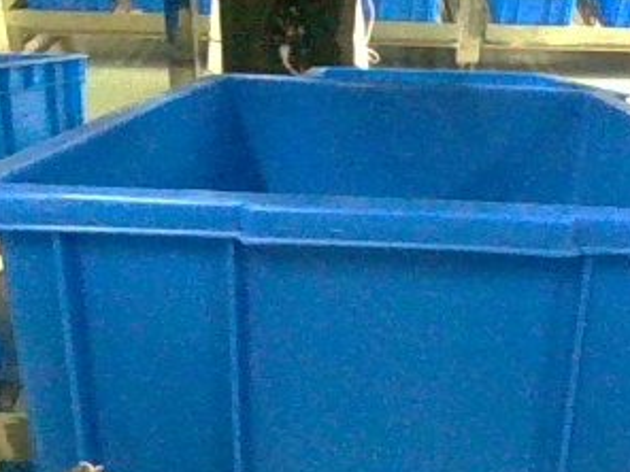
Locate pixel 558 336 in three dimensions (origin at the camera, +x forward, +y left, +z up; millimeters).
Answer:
(320, -93, -39)

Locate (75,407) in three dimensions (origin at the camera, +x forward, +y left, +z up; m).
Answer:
(0.346, 0.096, -0.070)

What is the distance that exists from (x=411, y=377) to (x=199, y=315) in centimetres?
8.6

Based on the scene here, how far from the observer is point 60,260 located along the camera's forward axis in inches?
12.91

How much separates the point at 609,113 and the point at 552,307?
0.410m

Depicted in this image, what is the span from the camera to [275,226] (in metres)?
0.305

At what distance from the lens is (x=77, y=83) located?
1.166m

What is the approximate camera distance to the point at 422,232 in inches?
11.79

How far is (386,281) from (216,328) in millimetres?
69

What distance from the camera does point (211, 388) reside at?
34.3cm

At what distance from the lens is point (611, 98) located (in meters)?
0.716

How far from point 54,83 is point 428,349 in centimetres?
87.0

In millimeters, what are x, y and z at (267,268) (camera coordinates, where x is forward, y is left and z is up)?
(323, 18, -13)

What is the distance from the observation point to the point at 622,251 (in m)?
0.300

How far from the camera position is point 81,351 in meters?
0.343

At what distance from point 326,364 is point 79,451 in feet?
0.362

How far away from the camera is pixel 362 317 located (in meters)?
0.326
